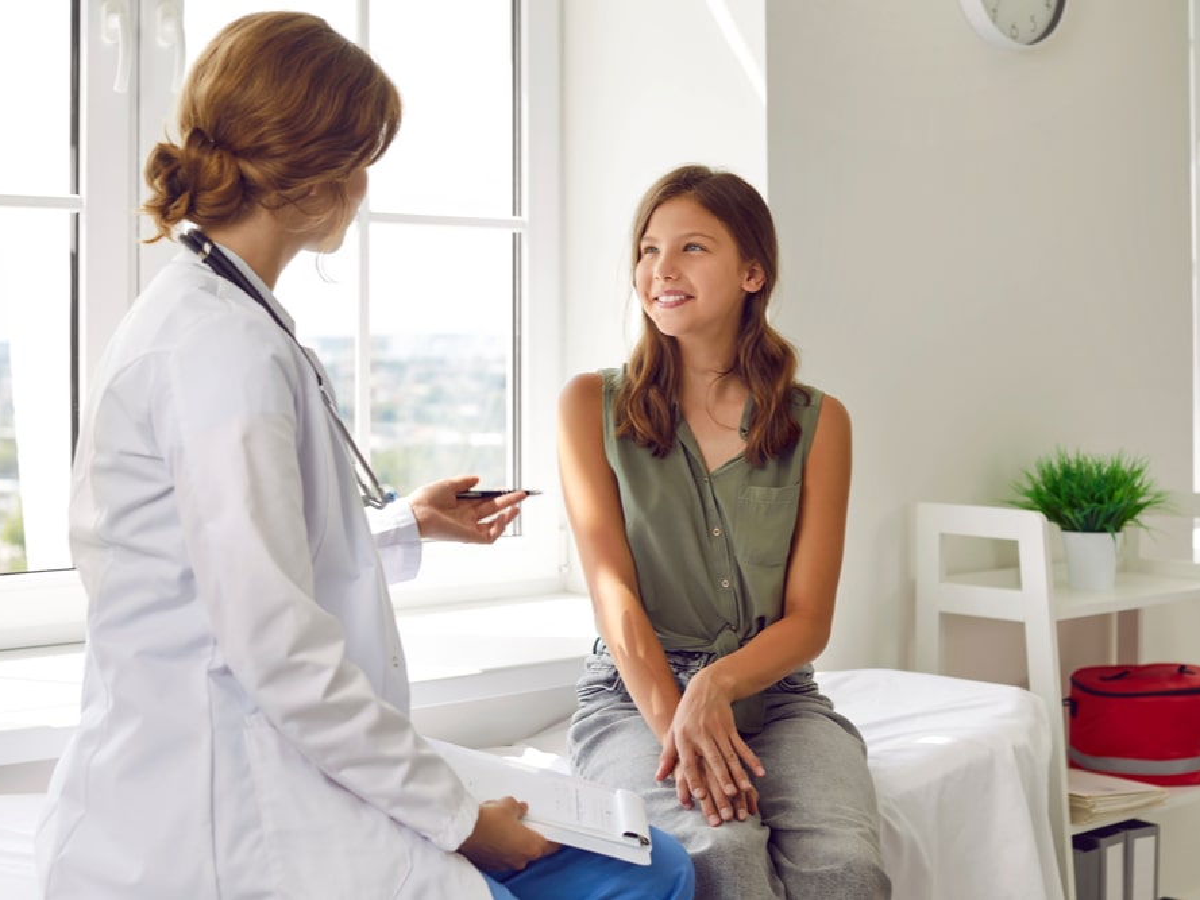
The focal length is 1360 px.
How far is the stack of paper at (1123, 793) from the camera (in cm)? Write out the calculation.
Endpoints: (1066, 775), (1168, 795)
True span ≈ 16.6 cm
Span in pixels = √((1168 - 1066)² + (795 - 775)²) = 104 px
Depth = focal length · true span / span in pixels = 1360 · 16.6 / 104 = 217.1 cm
